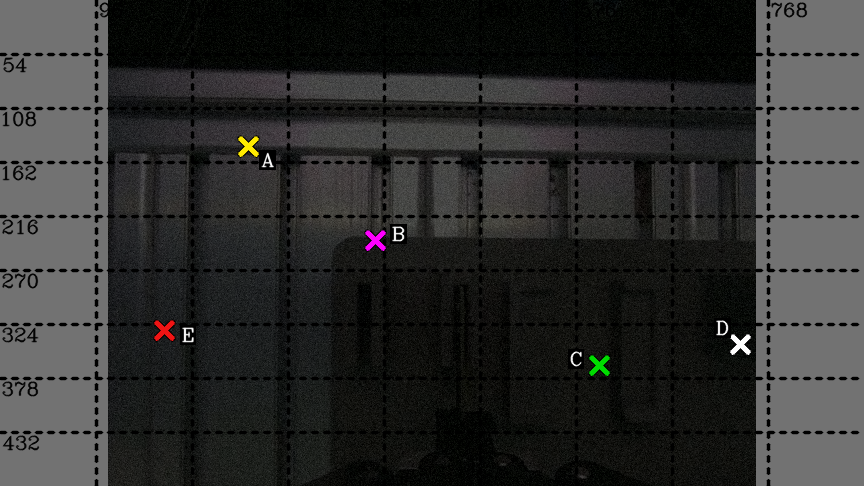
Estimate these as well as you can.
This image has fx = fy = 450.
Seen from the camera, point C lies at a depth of 188 mm.
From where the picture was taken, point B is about 190 mm away.
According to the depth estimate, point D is 170 mm from the camera.
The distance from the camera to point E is 190 mm.
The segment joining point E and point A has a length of 88 mm.
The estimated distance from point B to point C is 109 mm.
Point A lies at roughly 197 mm from the camera.
